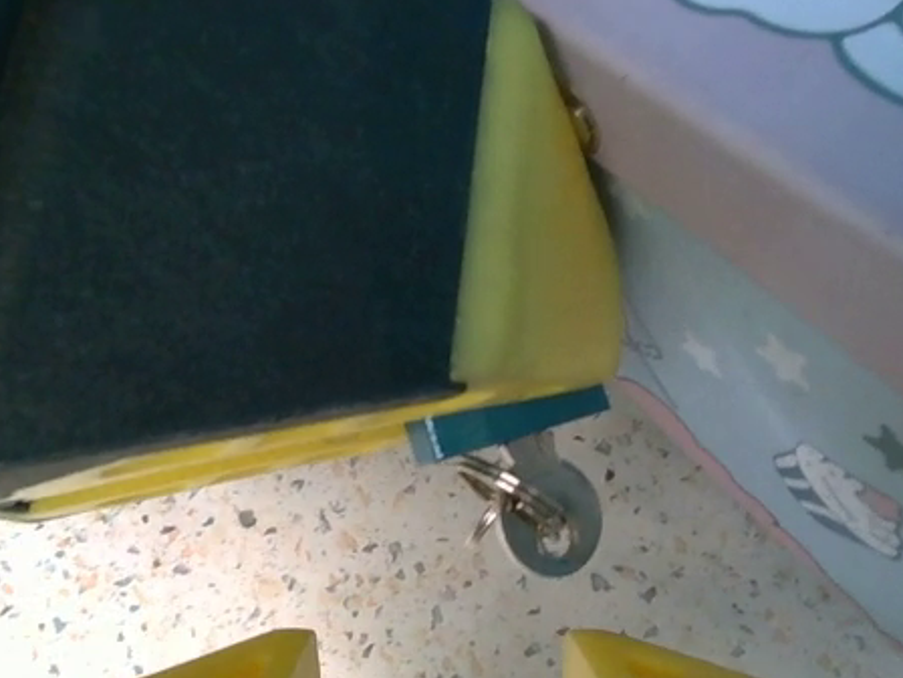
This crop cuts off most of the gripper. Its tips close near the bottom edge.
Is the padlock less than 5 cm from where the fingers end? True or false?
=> true
